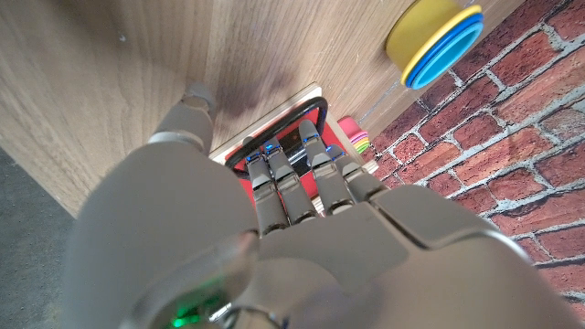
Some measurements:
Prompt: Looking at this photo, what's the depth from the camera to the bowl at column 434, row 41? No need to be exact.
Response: 19 centimetres

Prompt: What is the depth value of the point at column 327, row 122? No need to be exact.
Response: 22 centimetres

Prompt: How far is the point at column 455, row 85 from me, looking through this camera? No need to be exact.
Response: 52 centimetres

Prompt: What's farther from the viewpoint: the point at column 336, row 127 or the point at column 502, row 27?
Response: The point at column 502, row 27

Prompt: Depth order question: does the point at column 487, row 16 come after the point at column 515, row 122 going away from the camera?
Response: No

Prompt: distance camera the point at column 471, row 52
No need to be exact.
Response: 48 centimetres

